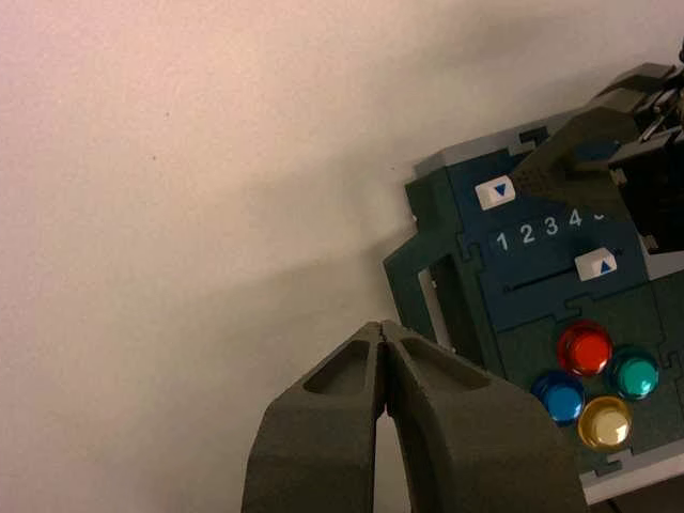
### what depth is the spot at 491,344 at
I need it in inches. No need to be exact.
Around 11 inches

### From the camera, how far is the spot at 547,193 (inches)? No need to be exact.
Around 9 inches

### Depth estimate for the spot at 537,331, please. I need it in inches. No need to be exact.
Around 11 inches

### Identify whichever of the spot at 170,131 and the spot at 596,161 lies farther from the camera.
The spot at 170,131

